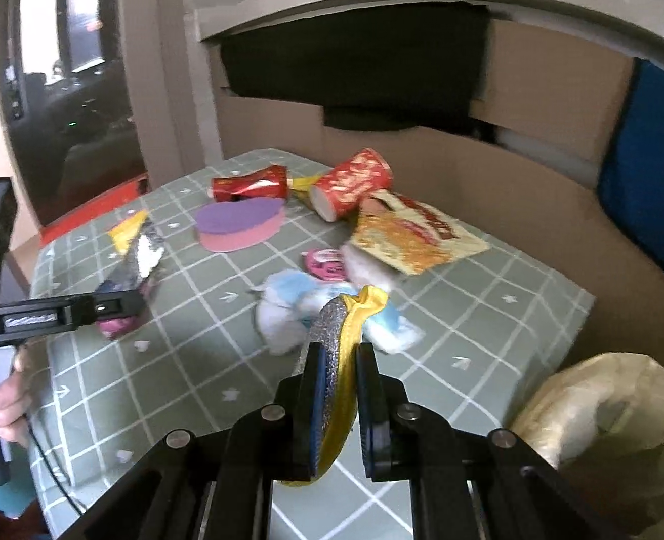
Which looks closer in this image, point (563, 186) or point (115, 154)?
point (563, 186)

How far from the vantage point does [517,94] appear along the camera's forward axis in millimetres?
251

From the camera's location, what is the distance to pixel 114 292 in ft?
0.603

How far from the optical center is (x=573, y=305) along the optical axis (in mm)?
267

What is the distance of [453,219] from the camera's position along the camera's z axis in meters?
0.392

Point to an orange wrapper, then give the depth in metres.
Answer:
(408,237), 0.277 metres

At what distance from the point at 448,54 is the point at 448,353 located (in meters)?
0.315

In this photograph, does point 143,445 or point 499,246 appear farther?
point 499,246

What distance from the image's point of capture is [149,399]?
19.8 centimetres

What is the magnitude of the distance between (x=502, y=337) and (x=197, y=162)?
0.923 metres

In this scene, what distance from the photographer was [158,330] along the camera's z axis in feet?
0.827

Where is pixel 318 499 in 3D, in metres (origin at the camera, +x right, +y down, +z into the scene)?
(-0.009, 0.138, 0.151)

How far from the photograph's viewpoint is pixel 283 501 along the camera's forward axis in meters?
0.149

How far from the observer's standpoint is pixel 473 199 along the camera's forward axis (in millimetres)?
360

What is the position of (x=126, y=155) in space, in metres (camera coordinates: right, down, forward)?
(-0.821, -0.455, 0.986)

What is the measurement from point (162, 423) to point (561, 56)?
0.474 m

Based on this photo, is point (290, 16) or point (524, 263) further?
point (290, 16)

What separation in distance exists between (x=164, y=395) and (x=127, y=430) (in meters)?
0.044

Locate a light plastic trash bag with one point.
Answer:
(615, 438)
